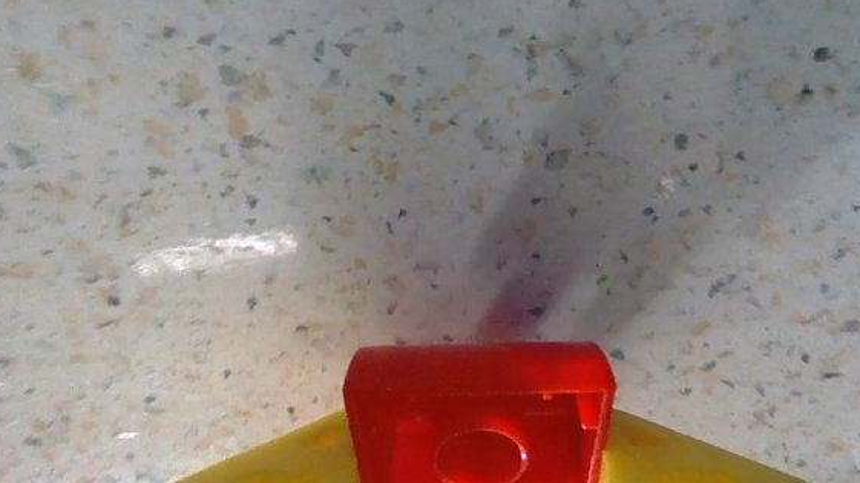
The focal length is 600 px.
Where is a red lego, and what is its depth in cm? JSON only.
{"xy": [480, 436], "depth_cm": 7.5}
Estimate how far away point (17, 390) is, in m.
0.10
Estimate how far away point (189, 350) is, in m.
0.10
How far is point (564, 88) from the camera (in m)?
0.08
